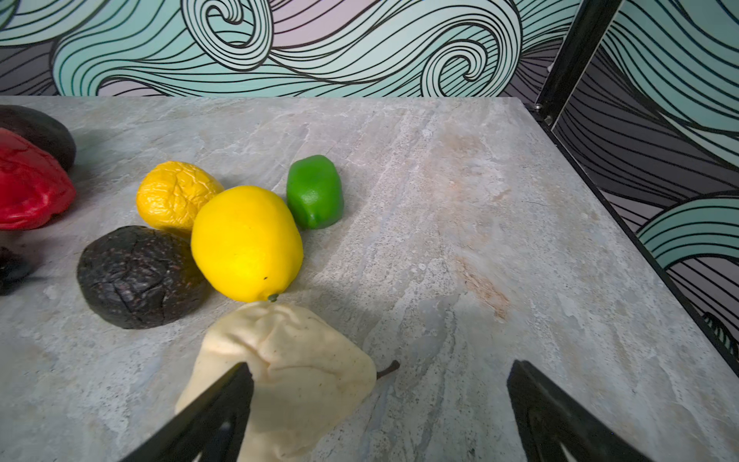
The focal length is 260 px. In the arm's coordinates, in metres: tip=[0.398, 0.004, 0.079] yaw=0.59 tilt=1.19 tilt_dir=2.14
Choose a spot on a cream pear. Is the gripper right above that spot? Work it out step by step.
Cream pear: at (295, 376)
Going straight down, the gripper lands at: (371, 411)
Gap right in the image ≈ -0.033 m
Gap up in the image ≈ 0.004 m
Image right, in the arm's axes = (cos(yaw), sin(yaw)) = (cos(0.59), sin(0.59)) = (0.831, 0.556)
Image up, in the arm's axes = (-sin(yaw), cos(yaw)) = (-0.556, 0.831)
Move = gap right × image right + gap up × image up = -0.033 × (0.831, 0.556) + 0.004 × (-0.556, 0.831) = (-0.030, -0.015) m
Goal = tip + move = (0.398, 0.004) + (-0.030, -0.015) = (0.368, -0.011) m
Distance to move = √((-0.030)² + (-0.015)²) = 0.034 m
Lined up (within 0.02 m)? 0.034 ≥ 0.02, so no
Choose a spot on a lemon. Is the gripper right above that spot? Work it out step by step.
Lemon: at (245, 241)
Going straight down, the gripper lands at: (371, 411)
Gap right in the image ≈ -0.079 m
Gap up in the image ≈ 0.076 m
Image right, in the arm's axes = (cos(yaw), sin(yaw)) = (cos(0.59), sin(0.59)) = (0.831, 0.556)
Image up, in the arm's axes = (-sin(yaw), cos(yaw)) = (-0.556, 0.831)
Move = gap right × image right + gap up × image up = -0.079 × (0.831, 0.556) + 0.076 × (-0.556, 0.831) = (-0.108, 0.019) m
Goal = tip + move = (0.398, 0.004) + (-0.108, 0.019) = (0.290, 0.023) m
Distance to move = √((-0.108)² + 0.019²) = 0.110 m
Lined up (within 0.02 m)? 0.110 ≥ 0.02, so no
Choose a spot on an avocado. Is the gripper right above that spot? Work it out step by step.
Avocado: at (135, 276)
Going straight down, the gripper lands at: (371, 411)
Gap right in the image ≈ -0.136 m
Gap up in the image ≈ 0.055 m
Image right, in the arm's axes = (cos(yaw), sin(yaw)) = (cos(0.59), sin(0.59)) = (0.831, 0.556)
Image up, in the arm's axes = (-sin(yaw), cos(yaw)) = (-0.556, 0.831)
Move = gap right × image right + gap up × image up = -0.136 × (0.831, 0.556) + 0.055 × (-0.556, 0.831) = (-0.144, -0.030) m
Goal = tip + move = (0.398, 0.004) + (-0.144, -0.030) = (0.254, -0.026) m
Distance to move = √((-0.144)² + (-0.030)²) = 0.147 m
Lined up (within 0.02 m)? 0.147 ≥ 0.02, so no
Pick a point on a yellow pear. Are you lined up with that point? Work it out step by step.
Yellow pear: at (172, 193)
Going straight down, the gripper lands at: (371, 411)
Gap right in the image ≈ -0.150 m
Gap up in the image ≈ 0.122 m
Image right, in the arm's axes = (cos(yaw), sin(yaw)) = (cos(0.59), sin(0.59)) = (0.831, 0.556)
Image up, in the arm's axes = (-sin(yaw), cos(yaw)) = (-0.556, 0.831)
Move = gap right × image right + gap up × image up = -0.150 × (0.831, 0.556) + 0.122 × (-0.556, 0.831) = (-0.192, 0.018) m
Goal = tip + move = (0.398, 0.004) + (-0.192, 0.018) = (0.206, 0.022) m
Distance to move = √((-0.192)² + 0.018²) = 0.193 m
Lined up (within 0.02 m)? 0.193 ≥ 0.02, so no
